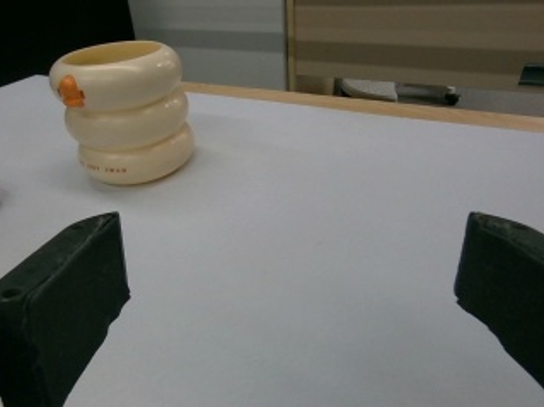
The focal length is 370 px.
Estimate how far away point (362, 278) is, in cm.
21.2
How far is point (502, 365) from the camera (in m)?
0.164
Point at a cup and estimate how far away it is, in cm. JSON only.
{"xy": [127, 111], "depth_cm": 27.9}
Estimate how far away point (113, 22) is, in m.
1.458
